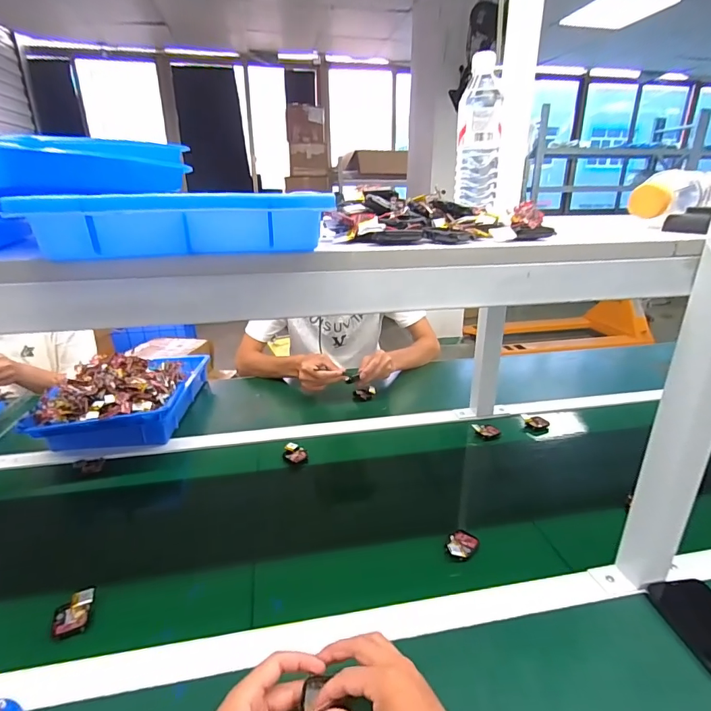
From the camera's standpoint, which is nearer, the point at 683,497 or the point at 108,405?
the point at 683,497

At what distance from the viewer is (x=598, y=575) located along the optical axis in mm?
535

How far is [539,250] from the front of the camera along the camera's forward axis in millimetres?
402

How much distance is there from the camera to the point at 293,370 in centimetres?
103.8

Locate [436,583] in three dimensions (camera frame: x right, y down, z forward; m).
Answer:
(0.108, 0.304, 0.566)

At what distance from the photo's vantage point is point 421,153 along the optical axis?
254.8 cm

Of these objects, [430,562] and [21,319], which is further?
[430,562]

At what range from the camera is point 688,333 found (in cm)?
42.9

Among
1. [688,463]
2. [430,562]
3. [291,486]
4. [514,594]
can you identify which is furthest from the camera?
[291,486]

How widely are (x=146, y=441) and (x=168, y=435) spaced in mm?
41

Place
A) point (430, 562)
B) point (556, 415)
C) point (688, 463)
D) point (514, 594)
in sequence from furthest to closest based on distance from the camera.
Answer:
point (556, 415) → point (430, 562) → point (514, 594) → point (688, 463)

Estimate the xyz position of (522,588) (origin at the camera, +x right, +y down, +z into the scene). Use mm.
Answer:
(210, 293, 531)

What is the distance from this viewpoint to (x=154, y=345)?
2.576 metres

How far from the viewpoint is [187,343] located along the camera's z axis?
253.6 cm

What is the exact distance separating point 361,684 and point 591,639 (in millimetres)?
273

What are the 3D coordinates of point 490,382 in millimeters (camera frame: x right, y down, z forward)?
(279, 57, 877)

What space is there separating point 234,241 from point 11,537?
763mm

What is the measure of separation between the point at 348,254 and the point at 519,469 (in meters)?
0.805

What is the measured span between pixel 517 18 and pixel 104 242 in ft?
2.392

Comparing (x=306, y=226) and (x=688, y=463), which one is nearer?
(x=306, y=226)

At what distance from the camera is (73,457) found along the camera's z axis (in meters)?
0.764

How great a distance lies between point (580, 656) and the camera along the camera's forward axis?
0.442m

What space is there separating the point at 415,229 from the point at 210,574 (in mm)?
490
